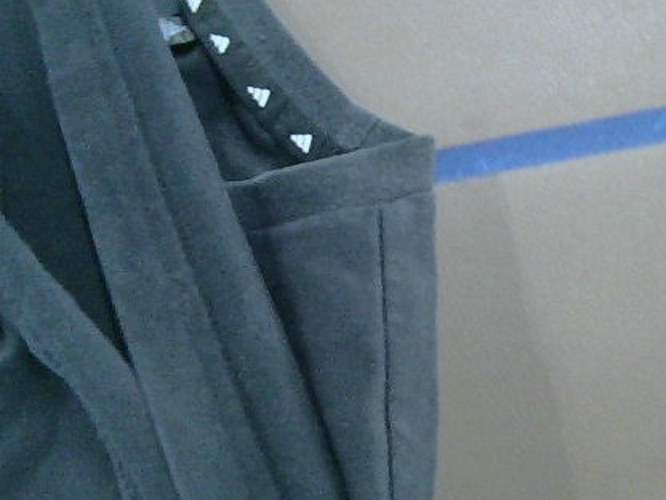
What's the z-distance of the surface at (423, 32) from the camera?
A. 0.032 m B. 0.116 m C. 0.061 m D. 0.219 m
D

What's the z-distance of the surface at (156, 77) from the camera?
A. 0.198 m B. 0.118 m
A

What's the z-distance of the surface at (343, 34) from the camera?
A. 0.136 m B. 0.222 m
B

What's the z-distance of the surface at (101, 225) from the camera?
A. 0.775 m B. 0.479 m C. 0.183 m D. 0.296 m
C

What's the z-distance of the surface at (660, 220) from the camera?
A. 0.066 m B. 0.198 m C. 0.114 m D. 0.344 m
B

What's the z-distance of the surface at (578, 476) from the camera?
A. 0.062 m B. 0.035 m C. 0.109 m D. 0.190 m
D

